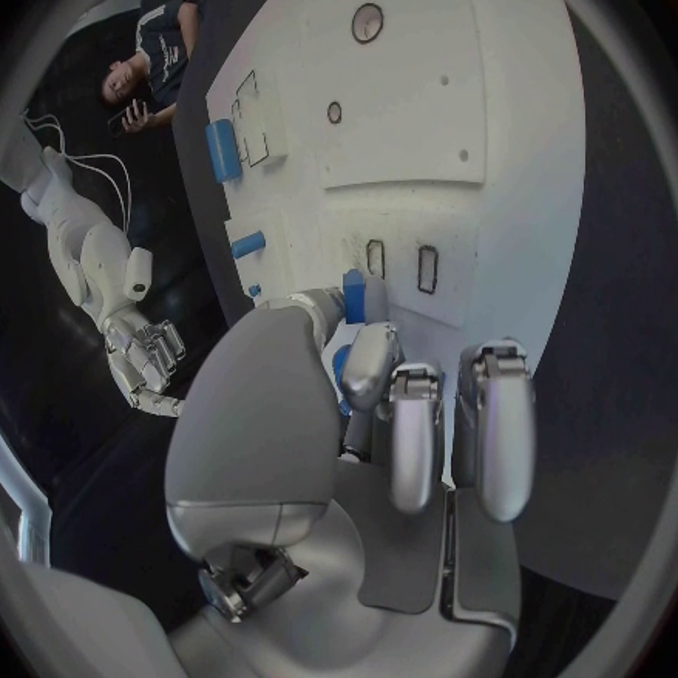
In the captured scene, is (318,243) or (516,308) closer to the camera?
(516,308)

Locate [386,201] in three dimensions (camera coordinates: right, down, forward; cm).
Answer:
(3.1, -7.0, 12.0)

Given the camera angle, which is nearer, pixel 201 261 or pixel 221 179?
pixel 221 179

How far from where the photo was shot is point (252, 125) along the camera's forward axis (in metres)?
0.139

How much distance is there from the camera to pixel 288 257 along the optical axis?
215 mm

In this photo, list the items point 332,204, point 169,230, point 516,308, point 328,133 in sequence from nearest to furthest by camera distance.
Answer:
point 516,308 → point 328,133 → point 332,204 → point 169,230

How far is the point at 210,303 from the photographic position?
3.439 feet

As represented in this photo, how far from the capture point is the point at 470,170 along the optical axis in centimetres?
7.6

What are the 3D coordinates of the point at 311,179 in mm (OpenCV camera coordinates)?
(-22, -104, 151)

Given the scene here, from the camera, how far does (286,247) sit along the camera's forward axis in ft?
0.689

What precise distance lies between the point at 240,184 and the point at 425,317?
252 millimetres

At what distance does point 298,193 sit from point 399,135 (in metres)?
0.104

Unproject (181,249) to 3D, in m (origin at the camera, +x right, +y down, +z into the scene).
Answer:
(-0.781, -0.357, 0.821)

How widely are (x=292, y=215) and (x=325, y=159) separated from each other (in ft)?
0.223

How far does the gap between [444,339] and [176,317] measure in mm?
1258

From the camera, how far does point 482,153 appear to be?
2.75 inches

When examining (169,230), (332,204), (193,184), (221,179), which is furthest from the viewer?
(169,230)

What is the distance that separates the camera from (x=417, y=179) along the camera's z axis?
9.5 centimetres

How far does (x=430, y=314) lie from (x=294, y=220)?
0.466 feet

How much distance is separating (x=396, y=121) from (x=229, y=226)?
0.884ft

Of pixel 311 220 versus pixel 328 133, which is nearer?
pixel 328 133

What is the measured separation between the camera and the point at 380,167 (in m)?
0.105

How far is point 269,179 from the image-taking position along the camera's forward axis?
0.602 ft
